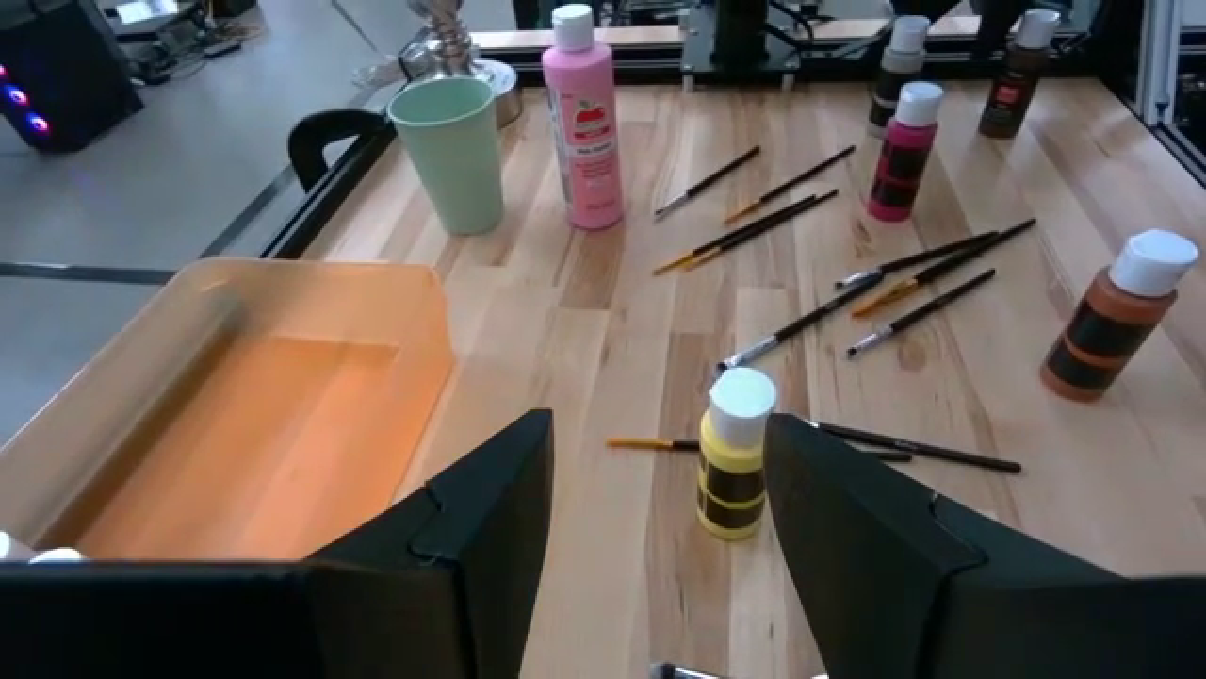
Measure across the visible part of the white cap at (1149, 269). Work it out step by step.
True size ≈ 3.3 cm
Endpoints: (1136, 293), (1172, 232)
Size in pixels = √((1172 − 1136)² + (293 − 232)²) = 71 px
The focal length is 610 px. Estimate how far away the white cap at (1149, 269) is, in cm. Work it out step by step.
Distance from the camera = focal length × true size / size in pixels = 610 × 3.3 / 71 = 28.4 cm
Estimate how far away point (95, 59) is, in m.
2.72
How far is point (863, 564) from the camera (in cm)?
7.3
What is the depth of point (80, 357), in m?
1.75
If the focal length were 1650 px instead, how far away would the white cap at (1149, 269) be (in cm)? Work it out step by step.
Distance from the camera = focal length × true size / size in pixels = 1650 × 3.3 / 71 = 76.7 cm
